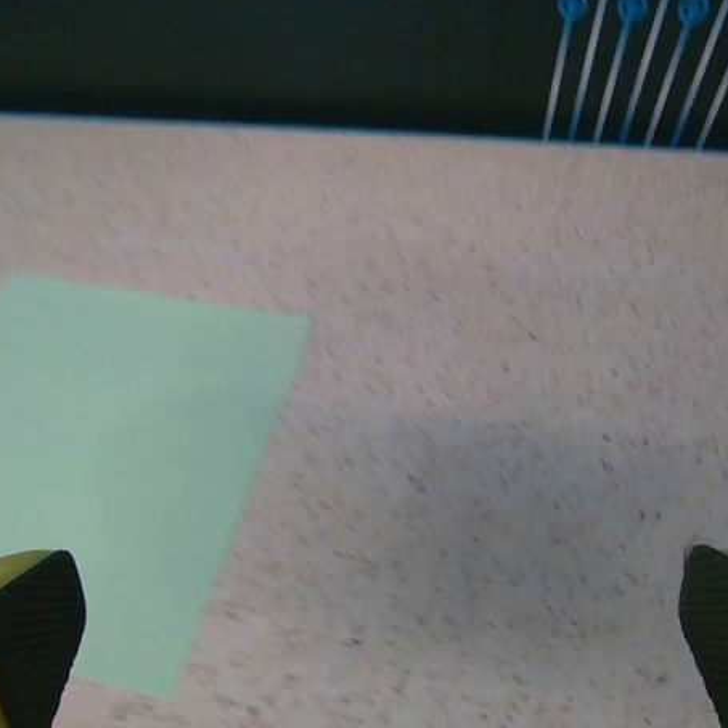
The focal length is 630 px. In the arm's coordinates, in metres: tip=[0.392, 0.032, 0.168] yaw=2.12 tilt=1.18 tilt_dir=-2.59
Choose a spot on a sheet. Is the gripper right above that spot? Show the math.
Sheet: pixel (84, 455)
Going straight down, the gripper lands: below the image
Gap right in the image ≈ -0.141 m
Gap up in the image ≈ 0.120 m
Image right, in the arm's axes = (cos(yaw), sin(yaw)) = (cos(2.12), sin(2.12)) = (-0.522, 0.853)
Image up, in the arm's axes = (-sin(yaw), cos(yaw)) = (-0.853, -0.522)
Move = gap right × image right + gap up × image up = -0.141 × (-0.522, 0.853) + 0.120 × (-0.853, -0.522) = (-0.029, -0.183) m
Target = tip + move = (0.392, 0.032) + (-0.029, -0.183) = (0.363, -0.151) m
Length of the move = √((-0.029)² + (-0.183)²) = 0.185 m
Lined up (within 0.02 m)? 0.185 ≥ 0.02, so no
